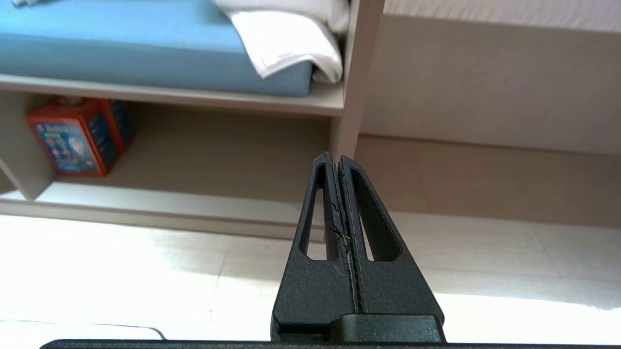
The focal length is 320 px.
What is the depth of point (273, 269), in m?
0.828
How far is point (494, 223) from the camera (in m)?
0.943
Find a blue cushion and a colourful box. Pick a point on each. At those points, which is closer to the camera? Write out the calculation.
Blue cushion: at (145, 42), depth ~ 56.1 cm
Colourful box: at (70, 126), depth ~ 78.9 cm
Comparison: 56.1 < 78.9
Answer: blue cushion
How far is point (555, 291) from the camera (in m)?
0.801
